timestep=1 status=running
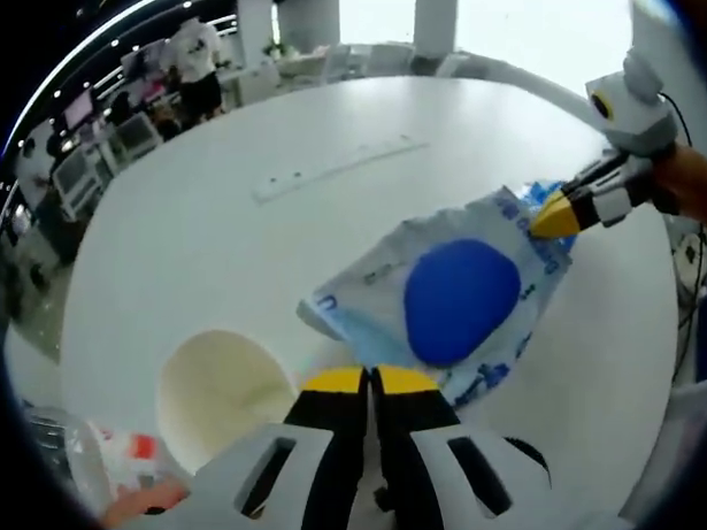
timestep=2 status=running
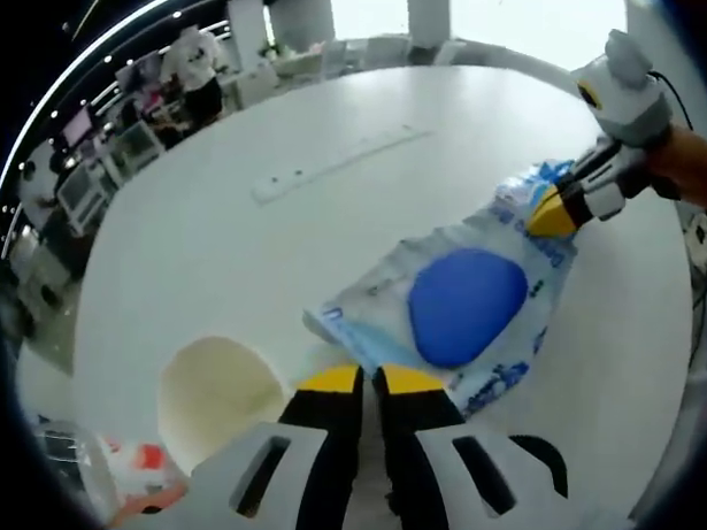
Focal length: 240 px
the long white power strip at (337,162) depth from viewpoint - 0.305 m
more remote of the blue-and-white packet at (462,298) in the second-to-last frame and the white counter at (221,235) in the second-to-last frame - the white counter
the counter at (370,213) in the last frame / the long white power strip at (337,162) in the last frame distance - 0.114 m
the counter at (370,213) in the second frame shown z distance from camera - 0.239 m
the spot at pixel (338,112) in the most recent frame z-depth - 0.438 m
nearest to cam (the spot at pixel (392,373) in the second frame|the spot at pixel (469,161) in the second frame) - the spot at pixel (392,373) in the second frame
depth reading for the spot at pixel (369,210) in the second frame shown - 0.241 m
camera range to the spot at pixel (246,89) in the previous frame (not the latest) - 2.016 m
